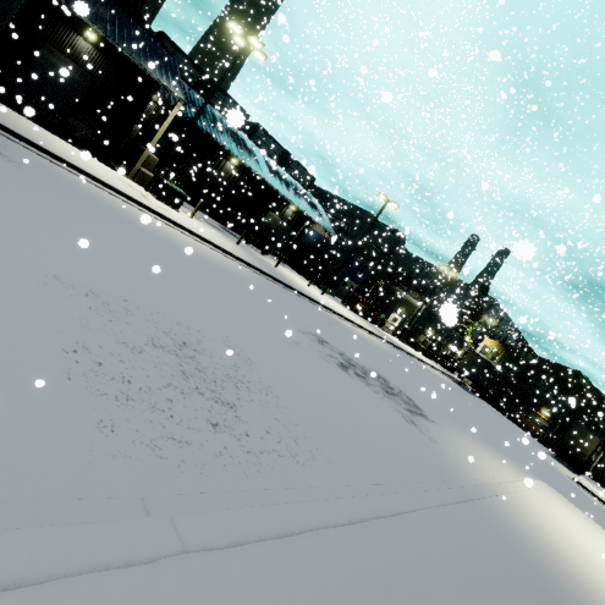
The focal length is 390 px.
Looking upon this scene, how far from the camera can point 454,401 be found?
26901mm

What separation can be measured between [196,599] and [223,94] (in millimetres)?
42755

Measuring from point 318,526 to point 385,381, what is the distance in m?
13.0

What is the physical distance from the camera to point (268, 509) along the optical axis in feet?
13.7

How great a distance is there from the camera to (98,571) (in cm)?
267

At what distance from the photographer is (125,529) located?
3013 millimetres

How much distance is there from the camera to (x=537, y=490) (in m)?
14.9

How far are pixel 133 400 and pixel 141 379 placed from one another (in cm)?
55

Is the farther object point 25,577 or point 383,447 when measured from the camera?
point 383,447

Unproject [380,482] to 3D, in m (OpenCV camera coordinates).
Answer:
(1.46, 3.27, 7.34)

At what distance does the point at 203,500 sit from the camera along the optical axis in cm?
407

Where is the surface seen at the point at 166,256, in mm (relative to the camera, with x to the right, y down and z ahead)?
(-4222, -1499, 12527)

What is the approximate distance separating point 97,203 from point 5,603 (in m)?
12.8

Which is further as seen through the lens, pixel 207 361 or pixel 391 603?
pixel 207 361

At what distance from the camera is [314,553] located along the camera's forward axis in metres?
4.09

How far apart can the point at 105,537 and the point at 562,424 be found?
60103 mm

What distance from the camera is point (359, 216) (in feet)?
145

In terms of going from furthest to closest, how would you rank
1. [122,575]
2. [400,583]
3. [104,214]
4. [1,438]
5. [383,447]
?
[104,214]
[383,447]
[400,583]
[1,438]
[122,575]

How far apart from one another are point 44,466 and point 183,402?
2.22m

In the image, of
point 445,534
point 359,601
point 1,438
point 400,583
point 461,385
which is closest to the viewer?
point 1,438

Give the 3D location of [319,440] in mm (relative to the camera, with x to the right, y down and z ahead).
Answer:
(339, 2481, 7277)

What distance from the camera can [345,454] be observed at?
747 centimetres
